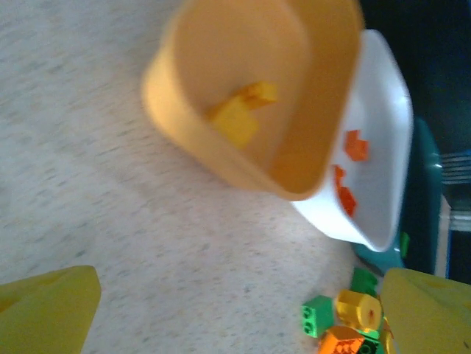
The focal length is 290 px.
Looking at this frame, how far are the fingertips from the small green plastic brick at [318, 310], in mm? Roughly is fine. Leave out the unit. 261
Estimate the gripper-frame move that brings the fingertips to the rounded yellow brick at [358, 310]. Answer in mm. right 143 / down 223 / forward 165
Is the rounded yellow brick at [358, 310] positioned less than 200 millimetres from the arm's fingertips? no
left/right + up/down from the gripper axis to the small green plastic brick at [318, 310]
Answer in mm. right 87 / down 198
